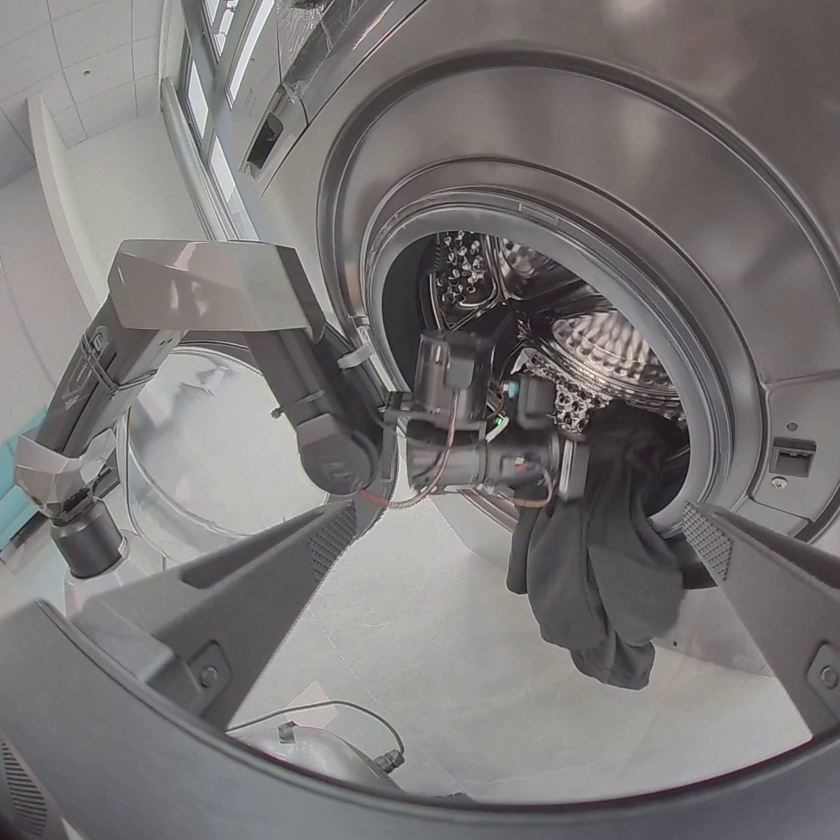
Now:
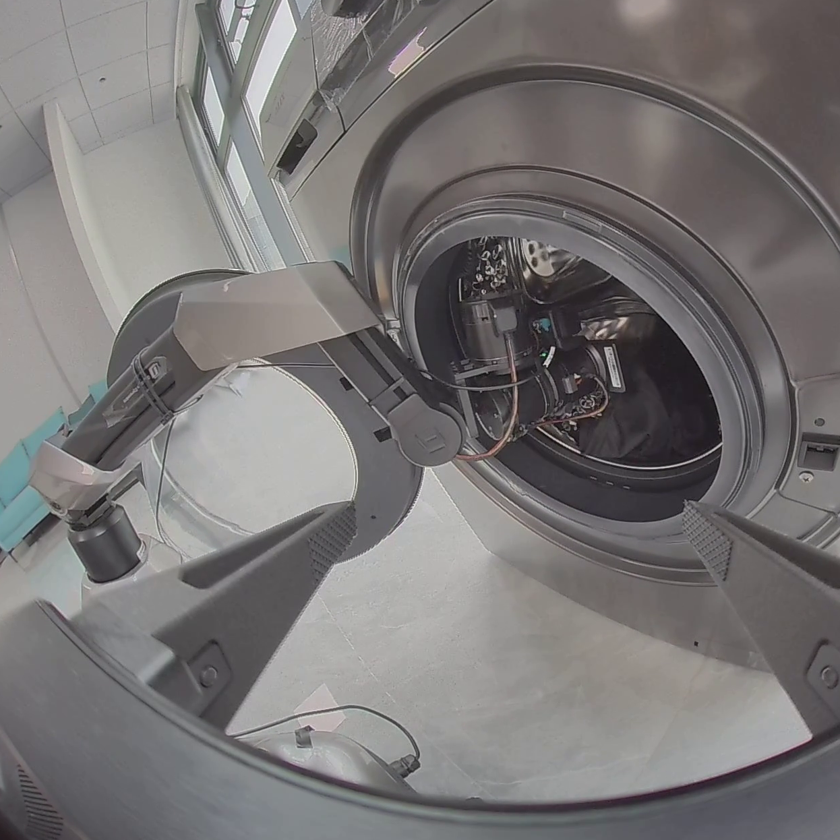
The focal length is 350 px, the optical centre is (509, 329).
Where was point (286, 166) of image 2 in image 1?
[256, 160]
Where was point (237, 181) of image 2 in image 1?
[221, 176]
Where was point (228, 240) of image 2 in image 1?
[212, 234]
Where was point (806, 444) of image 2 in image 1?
[778, 449]
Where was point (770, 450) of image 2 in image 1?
[741, 454]
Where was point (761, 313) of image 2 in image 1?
[727, 311]
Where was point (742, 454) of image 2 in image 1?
[711, 458]
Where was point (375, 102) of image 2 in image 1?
[338, 91]
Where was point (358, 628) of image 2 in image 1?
[339, 627]
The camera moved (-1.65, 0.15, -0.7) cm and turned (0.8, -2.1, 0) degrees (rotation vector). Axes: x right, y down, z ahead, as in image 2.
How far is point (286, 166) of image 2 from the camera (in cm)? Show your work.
Match in image 1: (256, 160)
Lens distortion: too large to triangulate
Depth by eye ≈ 32.2 cm
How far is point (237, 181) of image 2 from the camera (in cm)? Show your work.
Match in image 1: (221, 176)
Lens distortion: too large to triangulate
Depth by eye ≈ 249.2 cm
